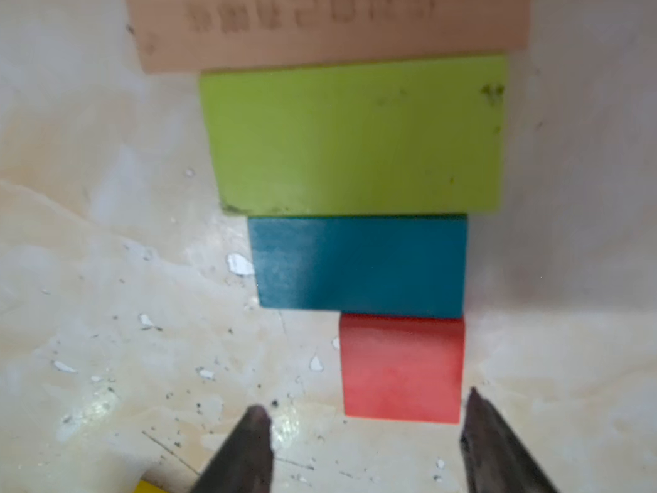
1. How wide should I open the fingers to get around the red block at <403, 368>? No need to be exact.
30 mm
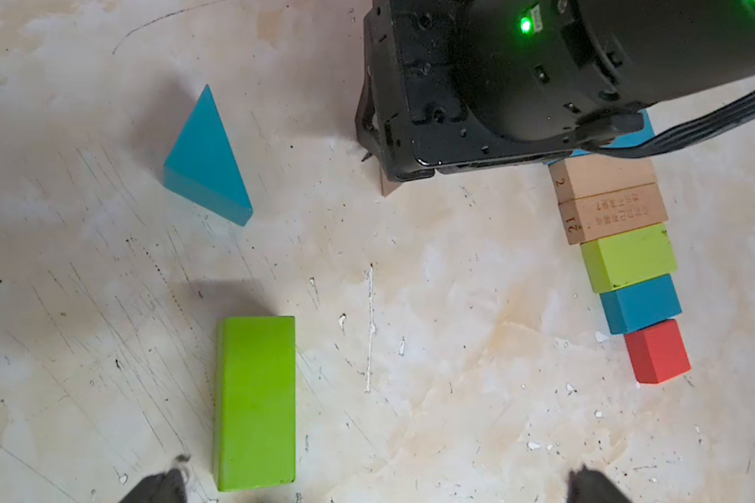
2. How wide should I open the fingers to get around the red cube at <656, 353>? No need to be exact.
34 mm
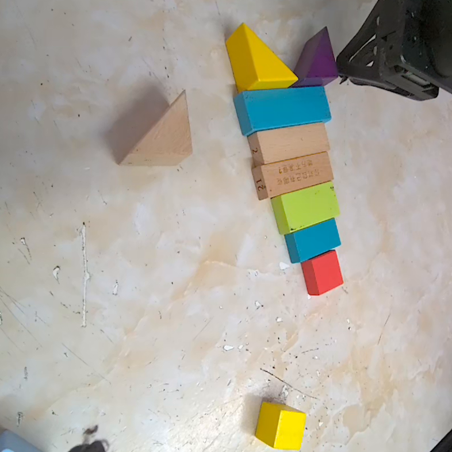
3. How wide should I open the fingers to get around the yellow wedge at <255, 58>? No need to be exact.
35 mm
